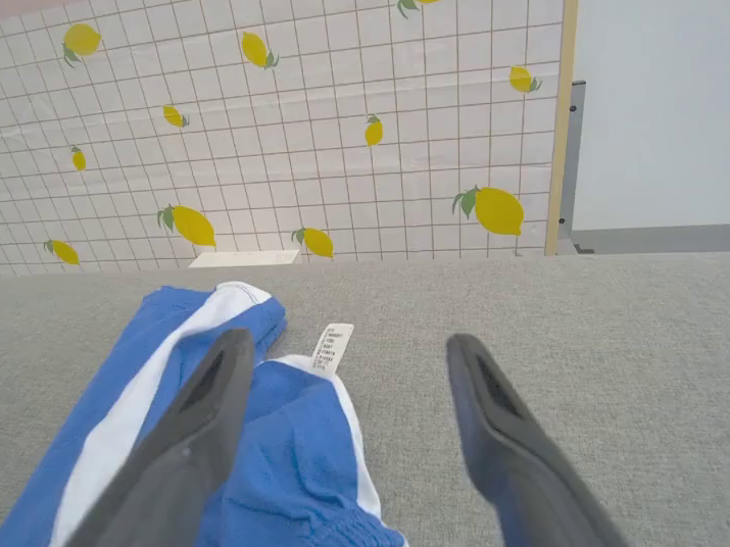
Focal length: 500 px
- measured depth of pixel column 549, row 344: 11.4 in
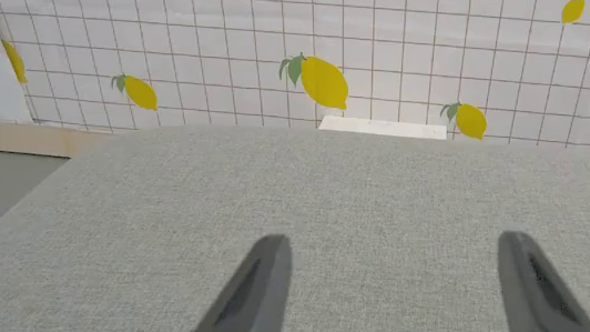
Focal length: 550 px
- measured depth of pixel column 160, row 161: 17.0 in
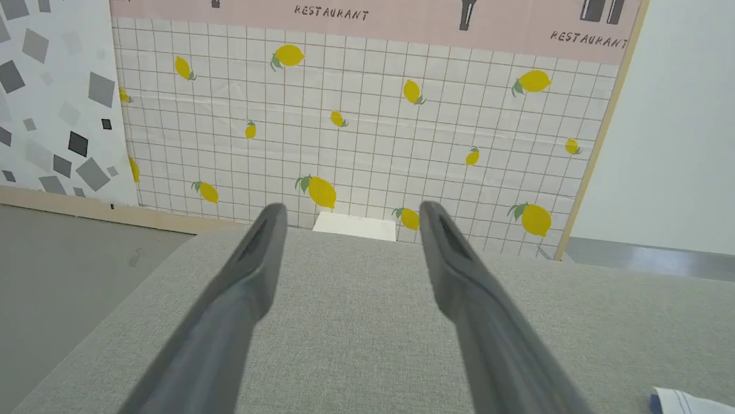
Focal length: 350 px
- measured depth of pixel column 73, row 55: 33.3 in
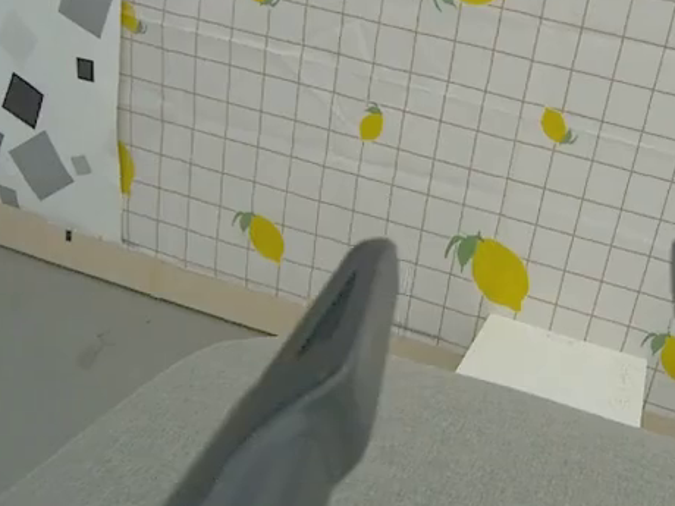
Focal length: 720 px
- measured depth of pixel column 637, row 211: 33.0 in
